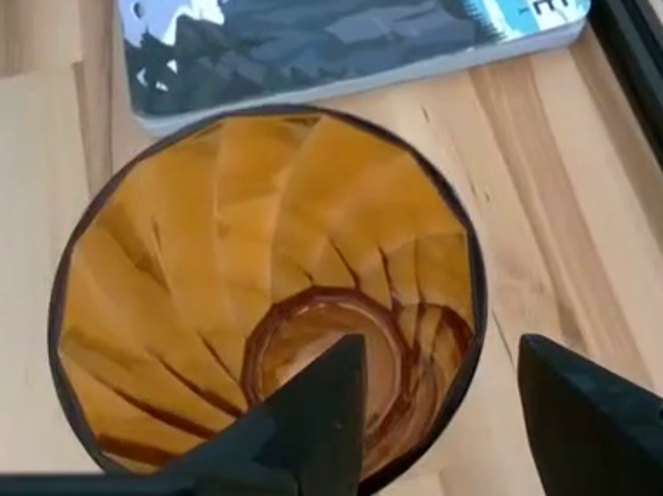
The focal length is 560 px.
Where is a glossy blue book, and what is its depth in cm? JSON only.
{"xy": [351, 4], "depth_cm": 27.1}
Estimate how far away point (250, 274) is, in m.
0.141
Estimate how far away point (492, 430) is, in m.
0.217
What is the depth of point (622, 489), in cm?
6.8
